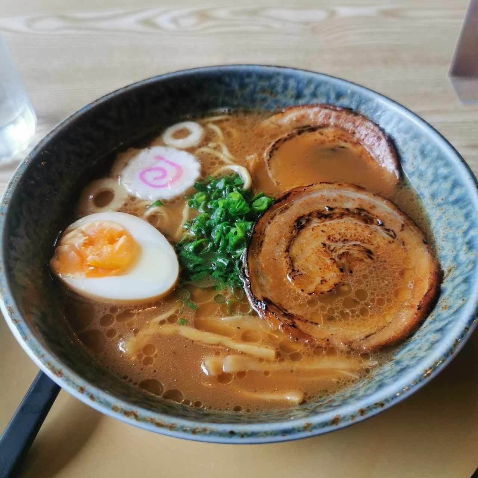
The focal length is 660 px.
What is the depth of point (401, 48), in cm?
40.0
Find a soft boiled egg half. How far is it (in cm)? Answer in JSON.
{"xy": [115, 259], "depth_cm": 27.4}
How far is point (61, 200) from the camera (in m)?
0.301
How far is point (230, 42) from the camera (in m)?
0.418
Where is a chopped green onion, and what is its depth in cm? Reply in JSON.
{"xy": [219, 230], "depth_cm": 28.6}
